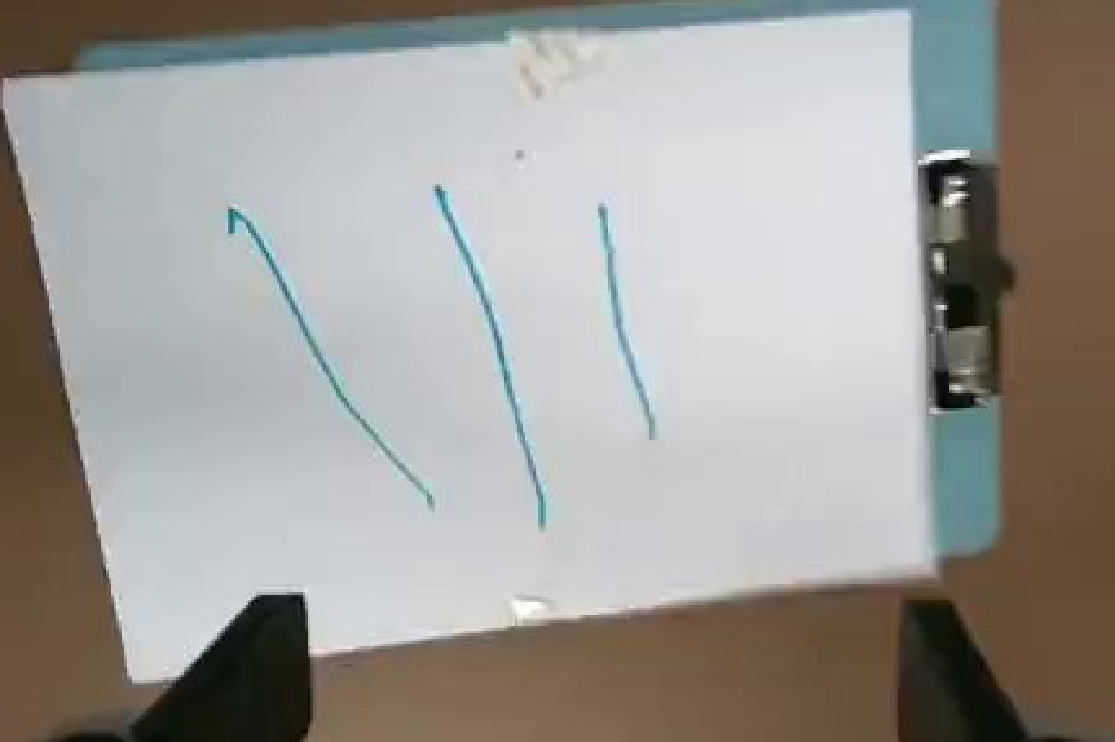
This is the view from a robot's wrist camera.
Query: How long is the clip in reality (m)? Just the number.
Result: 0.098
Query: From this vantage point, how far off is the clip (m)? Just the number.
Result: 0.377
